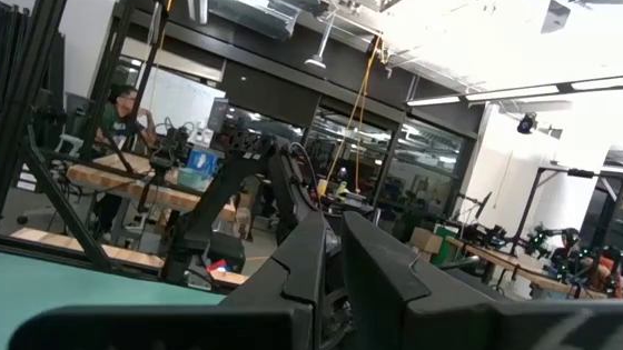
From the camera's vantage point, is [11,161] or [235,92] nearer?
[11,161]

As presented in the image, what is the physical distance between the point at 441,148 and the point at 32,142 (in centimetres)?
506.4

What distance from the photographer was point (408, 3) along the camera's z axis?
11.006 ft

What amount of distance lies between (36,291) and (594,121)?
457.8cm

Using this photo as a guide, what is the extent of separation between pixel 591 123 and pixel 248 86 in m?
3.895

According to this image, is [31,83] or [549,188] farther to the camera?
[549,188]

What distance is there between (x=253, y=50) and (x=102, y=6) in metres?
1.743

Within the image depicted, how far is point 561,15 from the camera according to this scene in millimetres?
2419

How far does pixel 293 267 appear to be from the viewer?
0.231 ft

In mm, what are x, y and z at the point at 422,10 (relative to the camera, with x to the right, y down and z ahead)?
(1048, -1562, 3391)

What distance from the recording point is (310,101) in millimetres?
4864

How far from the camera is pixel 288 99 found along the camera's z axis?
15.843 ft

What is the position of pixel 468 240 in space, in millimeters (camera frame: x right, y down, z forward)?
(1557, 648, 3595)

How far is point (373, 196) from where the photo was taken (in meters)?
5.033

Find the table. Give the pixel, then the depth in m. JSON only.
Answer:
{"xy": [180, 197], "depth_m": 1.624}

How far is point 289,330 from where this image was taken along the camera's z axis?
0.117 feet

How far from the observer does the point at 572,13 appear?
2330mm

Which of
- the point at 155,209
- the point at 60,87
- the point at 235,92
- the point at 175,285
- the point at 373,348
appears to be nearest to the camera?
the point at 373,348
